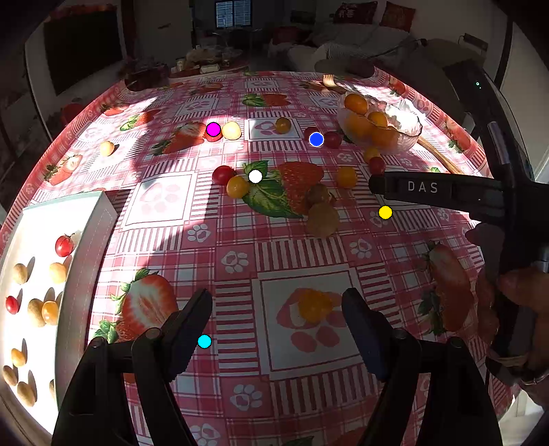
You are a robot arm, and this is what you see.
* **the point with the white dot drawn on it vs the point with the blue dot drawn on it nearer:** the point with the white dot drawn on it
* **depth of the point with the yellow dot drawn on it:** 18.2 centimetres
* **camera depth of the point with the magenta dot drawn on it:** 22.7 centimetres
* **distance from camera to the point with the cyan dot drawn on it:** 11.5 centimetres
